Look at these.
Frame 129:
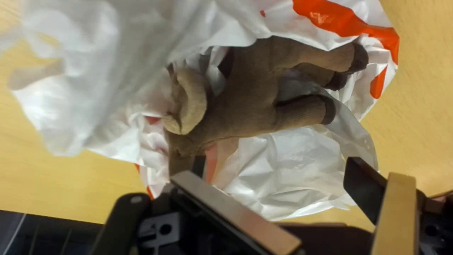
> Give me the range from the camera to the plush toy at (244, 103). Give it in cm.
19.7
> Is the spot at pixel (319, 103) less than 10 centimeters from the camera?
no
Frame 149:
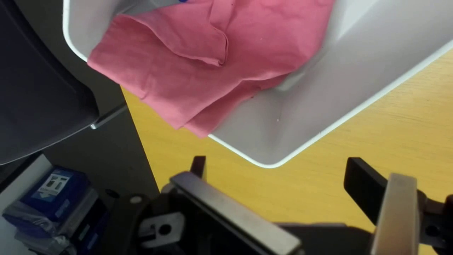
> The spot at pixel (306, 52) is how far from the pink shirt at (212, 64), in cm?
12.9
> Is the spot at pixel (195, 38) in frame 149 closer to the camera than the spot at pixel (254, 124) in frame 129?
no
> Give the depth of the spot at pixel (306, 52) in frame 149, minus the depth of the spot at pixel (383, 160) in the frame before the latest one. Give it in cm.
-15.3
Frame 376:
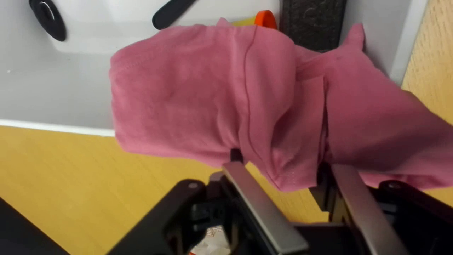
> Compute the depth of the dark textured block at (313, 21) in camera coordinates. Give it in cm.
22.9
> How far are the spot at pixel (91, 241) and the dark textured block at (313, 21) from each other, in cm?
70.3
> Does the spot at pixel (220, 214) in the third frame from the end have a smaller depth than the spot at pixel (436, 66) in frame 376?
yes
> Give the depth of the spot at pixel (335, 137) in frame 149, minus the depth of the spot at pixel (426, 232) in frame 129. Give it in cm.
40.0
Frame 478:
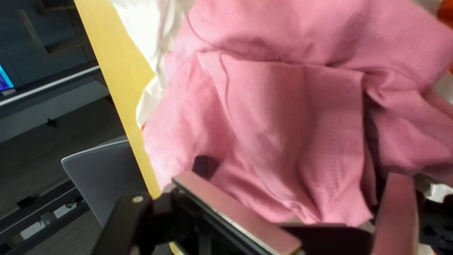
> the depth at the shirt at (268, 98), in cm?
12.8
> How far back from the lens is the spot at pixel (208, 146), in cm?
15.8
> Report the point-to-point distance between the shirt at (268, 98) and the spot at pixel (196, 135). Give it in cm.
5.4
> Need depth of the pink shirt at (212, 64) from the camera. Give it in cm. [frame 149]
35.7
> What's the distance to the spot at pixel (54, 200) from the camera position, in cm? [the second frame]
230.3
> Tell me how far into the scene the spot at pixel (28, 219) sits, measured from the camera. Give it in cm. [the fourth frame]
220.7
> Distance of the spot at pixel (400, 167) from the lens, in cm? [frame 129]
53.5
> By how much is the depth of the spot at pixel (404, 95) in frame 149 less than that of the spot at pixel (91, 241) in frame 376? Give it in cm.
26.6
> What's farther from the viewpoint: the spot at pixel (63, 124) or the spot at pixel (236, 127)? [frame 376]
spot at pixel (63, 124)
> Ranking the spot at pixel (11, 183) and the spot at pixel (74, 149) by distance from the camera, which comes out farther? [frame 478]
spot at pixel (74, 149)
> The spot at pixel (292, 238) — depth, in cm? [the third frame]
7.6
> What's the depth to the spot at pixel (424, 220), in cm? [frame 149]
8.9
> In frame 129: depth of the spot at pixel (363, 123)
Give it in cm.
40.3
